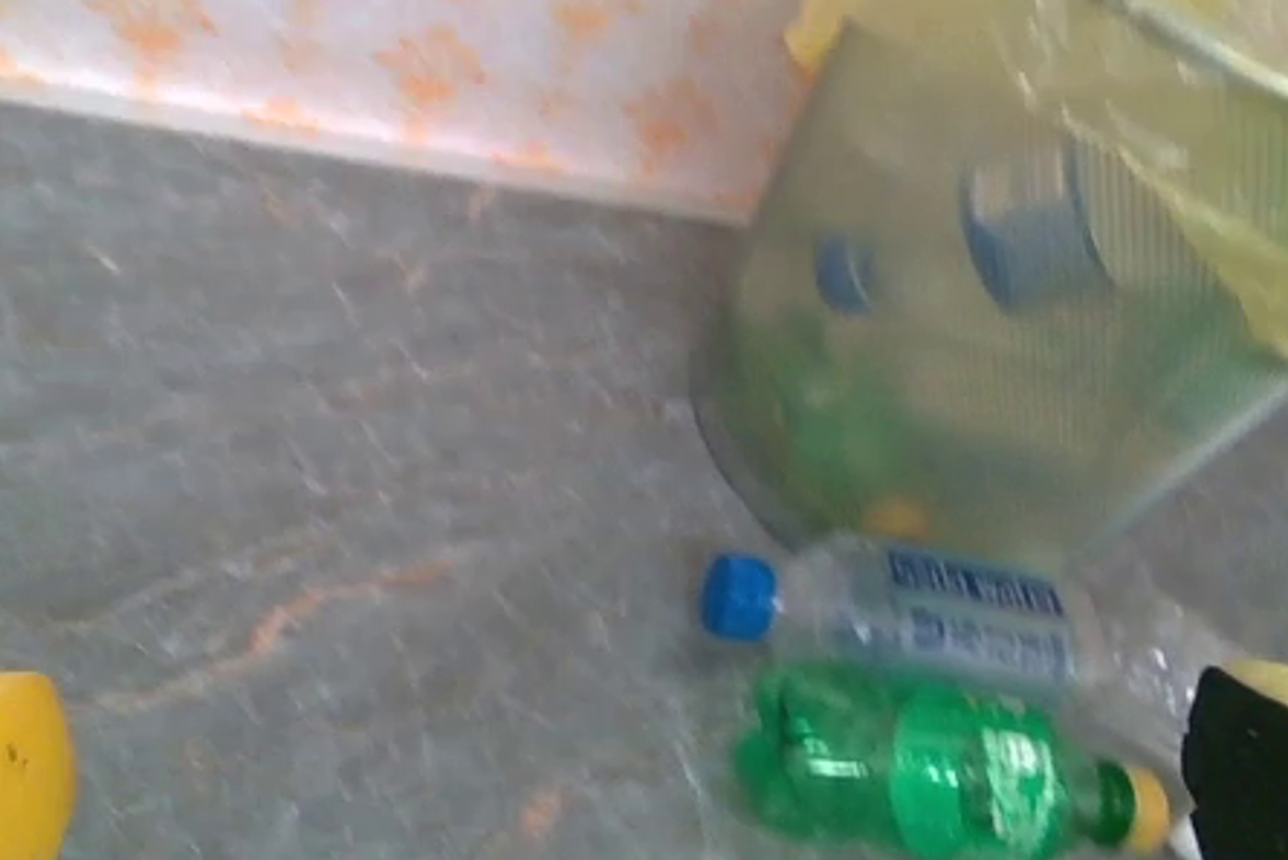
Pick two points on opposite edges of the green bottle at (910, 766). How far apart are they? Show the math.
Actual size ≈ 15.9 cm
Edge pixels: (745, 737), (1166, 812)
Apparent size = √((1166 − 745)² + (812 − 737)²) = 428 px
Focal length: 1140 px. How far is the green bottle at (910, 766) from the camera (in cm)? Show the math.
Depth = focal length × actual size ÷ apparent size = 1140 × 15.9 ÷ 428 = 42.4 cm
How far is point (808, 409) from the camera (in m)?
0.47
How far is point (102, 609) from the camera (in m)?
0.39
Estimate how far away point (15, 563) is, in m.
0.39
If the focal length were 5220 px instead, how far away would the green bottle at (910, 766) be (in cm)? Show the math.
Depth = focal length × actual size ÷ apparent size = 5220 × 15.9 ÷ 428 = 193.9 cm
